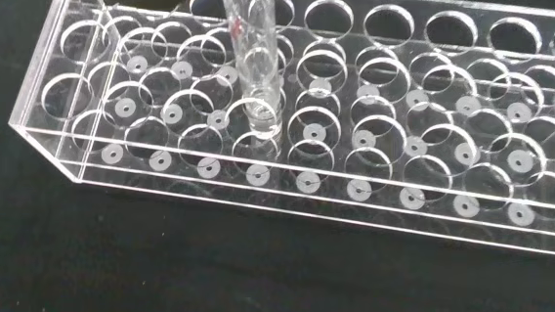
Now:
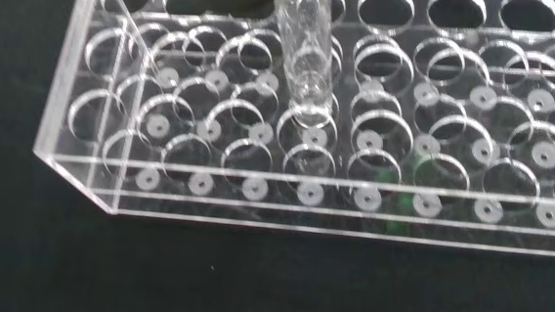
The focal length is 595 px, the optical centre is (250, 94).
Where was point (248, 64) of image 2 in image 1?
[210, 57]
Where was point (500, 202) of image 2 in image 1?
[423, 192]
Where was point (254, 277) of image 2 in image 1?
[202, 246]
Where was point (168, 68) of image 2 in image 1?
[138, 56]
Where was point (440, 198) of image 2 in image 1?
[371, 185]
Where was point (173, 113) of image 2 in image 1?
[138, 97]
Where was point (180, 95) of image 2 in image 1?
[144, 81]
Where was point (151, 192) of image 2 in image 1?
[114, 166]
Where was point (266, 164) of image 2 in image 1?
[217, 147]
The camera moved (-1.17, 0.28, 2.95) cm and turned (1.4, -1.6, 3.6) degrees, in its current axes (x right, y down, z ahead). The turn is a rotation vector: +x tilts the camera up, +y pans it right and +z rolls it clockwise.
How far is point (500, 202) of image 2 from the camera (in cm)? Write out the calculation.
In image 1: (423, 192)
Lens distortion: small
Without the rotation = (423, 192) rotated by (-1.4, 1.6, -3.6) degrees = (448, 196)
Disparity in x = 448 − 500 = -52 px
Pixels from centre = 448 − 250 = 198 px
Depth = (focal length × move right − pixels from centre × move ahead) / disparity = (595 × (-1.17) − 198 × 2.95) / (-52) = (-696.15 − 584.1) / (-52) = -1280.25 / (-52) = 24.6 cm
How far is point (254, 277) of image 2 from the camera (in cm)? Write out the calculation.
In image 1: (202, 246)
Lens distortion: small
Without the rotation = (202, 246) rotated by (-1.4, 1.6, -3.6) degrees = (229, 264)
Disparity in x = 229 − 254 = -25 px
Pixels from centre = 229 − 250 = -21 px
Depth = (focal length × move right − pixels from centre × move ahead) / disparity = (595 × (-1.17) − (-21) × 2.95) / (-25) = (-696.15 − (-61.95)) / (-25) = -634.2 / (-25) = 25.4 cm
